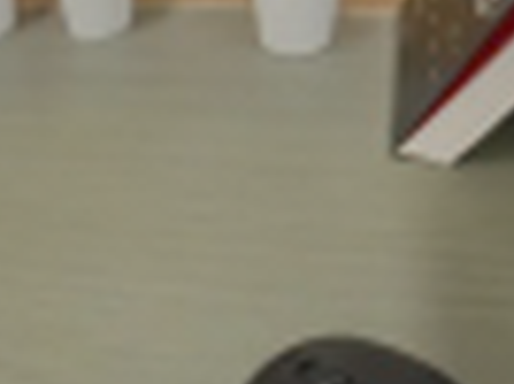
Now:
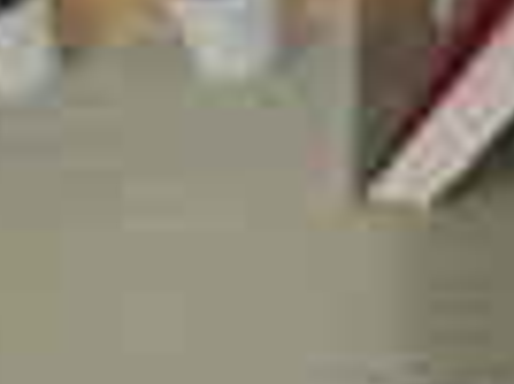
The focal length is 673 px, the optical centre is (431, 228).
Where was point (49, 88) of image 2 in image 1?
[123, 39]
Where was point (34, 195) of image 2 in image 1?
[111, 117]
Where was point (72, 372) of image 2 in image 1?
[141, 248]
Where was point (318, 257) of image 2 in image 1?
[358, 188]
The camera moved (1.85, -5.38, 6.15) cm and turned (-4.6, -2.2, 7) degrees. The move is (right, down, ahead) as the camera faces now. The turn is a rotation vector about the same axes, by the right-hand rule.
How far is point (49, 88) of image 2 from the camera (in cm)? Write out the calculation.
Same point in image 1: (123, 39)
Lens distortion: too large to triangulate
Depth ≈ 35.6 cm
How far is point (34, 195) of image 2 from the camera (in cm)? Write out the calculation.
Same point in image 1: (111, 117)
Lens distortion: too large to triangulate
Depth ≈ 29.2 cm
